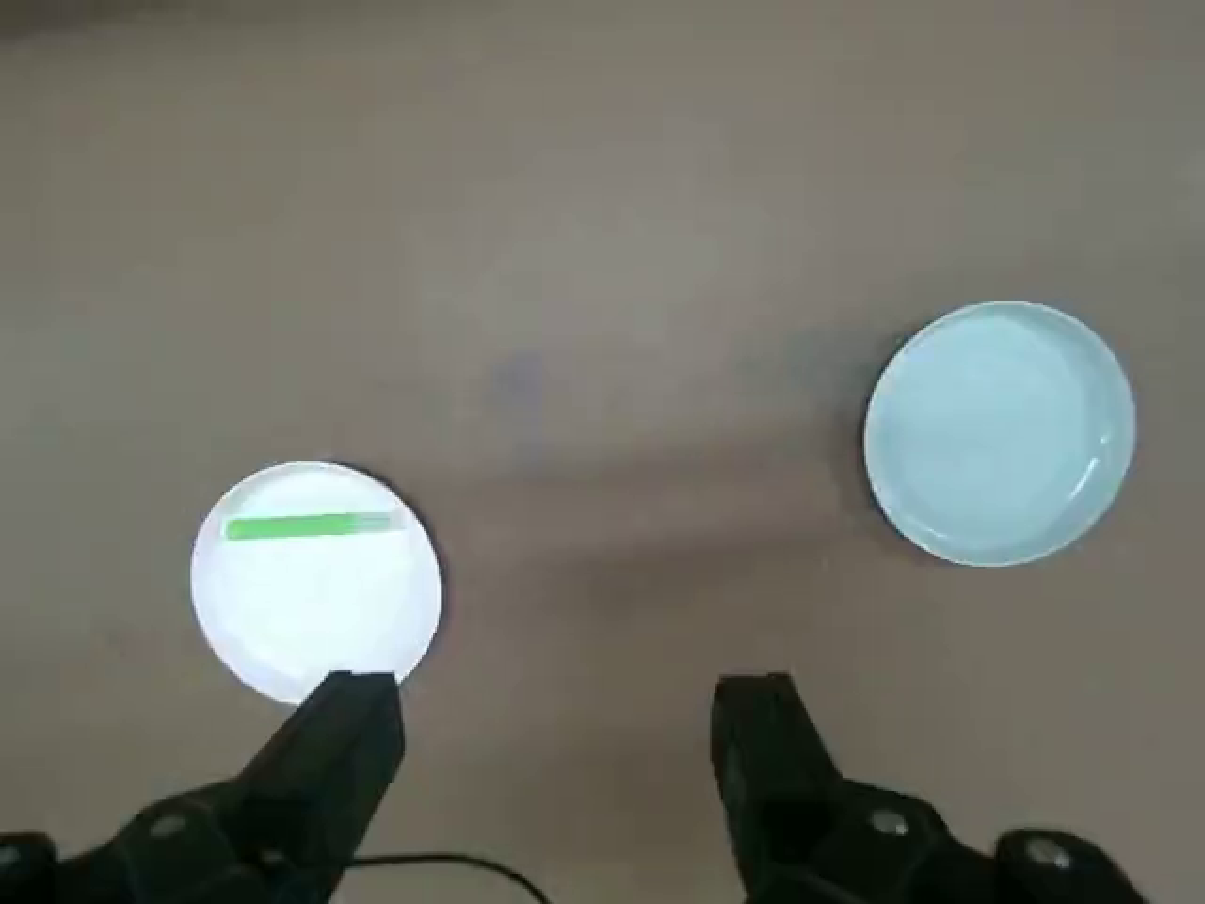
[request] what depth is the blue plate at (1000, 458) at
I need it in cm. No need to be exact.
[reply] 51 centimetres.
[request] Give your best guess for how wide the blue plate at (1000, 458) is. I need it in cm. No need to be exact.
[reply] 19 centimetres.
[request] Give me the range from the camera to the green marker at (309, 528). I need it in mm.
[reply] 530 millimetres.
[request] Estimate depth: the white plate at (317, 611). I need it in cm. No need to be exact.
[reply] 54 centimetres.
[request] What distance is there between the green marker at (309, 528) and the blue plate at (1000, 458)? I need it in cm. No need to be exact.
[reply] 50 centimetres.
